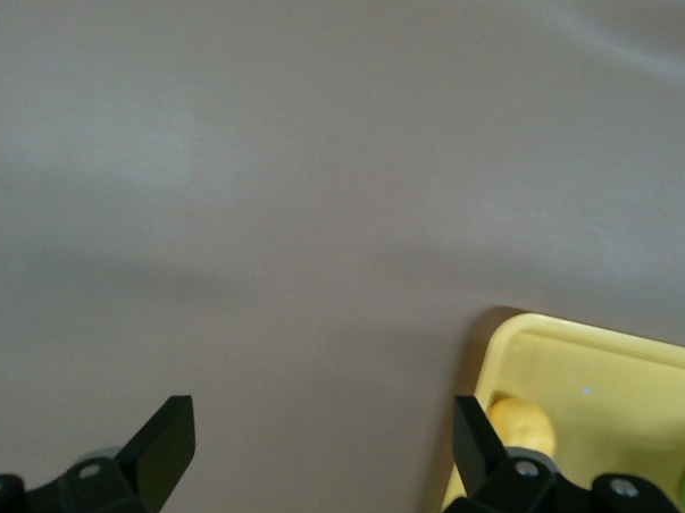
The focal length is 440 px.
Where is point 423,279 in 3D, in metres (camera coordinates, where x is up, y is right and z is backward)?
(-0.021, 0.074, -0.400)

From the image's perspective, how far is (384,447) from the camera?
0.42 metres

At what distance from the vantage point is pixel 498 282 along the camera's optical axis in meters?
0.40

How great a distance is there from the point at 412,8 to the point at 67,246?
1.221 ft

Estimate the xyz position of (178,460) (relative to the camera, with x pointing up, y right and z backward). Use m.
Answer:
(-0.064, -0.052, -0.139)

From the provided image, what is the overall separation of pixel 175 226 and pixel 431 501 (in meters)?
0.35

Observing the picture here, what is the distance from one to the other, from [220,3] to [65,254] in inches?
10.30

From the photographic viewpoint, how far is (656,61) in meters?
0.38

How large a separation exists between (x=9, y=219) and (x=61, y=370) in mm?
144

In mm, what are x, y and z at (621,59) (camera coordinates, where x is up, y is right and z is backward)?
(174, 247, -381)

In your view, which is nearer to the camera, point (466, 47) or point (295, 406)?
point (466, 47)

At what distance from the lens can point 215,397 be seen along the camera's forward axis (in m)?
0.41

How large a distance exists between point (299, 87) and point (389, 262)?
0.17m

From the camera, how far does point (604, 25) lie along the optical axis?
37.8cm

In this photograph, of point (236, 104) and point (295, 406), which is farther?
point (295, 406)

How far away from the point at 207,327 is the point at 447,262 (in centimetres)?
22.7

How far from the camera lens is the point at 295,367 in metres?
0.41

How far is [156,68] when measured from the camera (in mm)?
385

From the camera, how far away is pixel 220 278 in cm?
40.2

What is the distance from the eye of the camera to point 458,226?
39.6 centimetres
